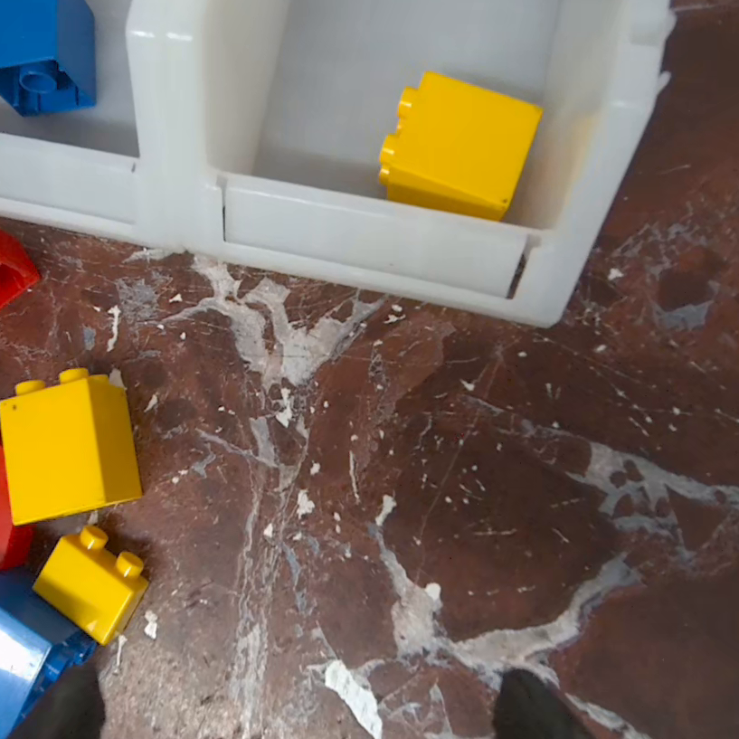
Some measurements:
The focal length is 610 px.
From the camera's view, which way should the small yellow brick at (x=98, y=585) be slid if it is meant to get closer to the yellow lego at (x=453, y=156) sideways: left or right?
right
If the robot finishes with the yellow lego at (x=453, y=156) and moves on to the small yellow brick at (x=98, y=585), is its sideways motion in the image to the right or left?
left
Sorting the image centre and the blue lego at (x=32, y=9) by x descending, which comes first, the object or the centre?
the centre
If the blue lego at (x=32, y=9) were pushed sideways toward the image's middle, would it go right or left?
right
